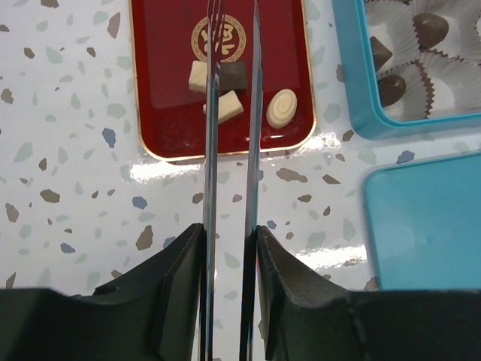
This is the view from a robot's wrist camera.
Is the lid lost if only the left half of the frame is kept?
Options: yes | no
yes
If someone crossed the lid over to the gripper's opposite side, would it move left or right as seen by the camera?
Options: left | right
left
